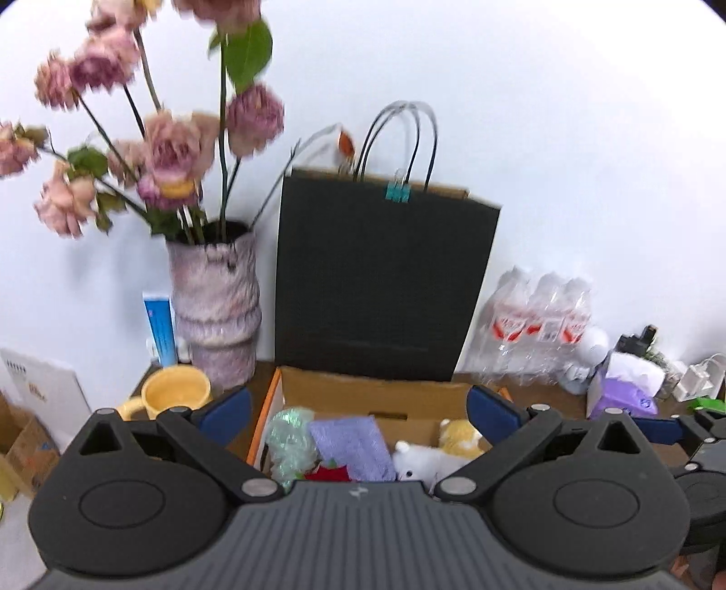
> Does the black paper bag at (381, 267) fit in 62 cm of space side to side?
yes
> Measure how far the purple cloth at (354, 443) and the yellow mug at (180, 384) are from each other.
That's roughly 25.0 cm.
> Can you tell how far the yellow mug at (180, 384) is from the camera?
That's 41.3 cm.
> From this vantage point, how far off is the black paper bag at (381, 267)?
The camera is 40.2 cm from the black paper bag at (381, 267).
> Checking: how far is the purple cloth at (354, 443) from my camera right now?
Estimated at 37.4 cm.
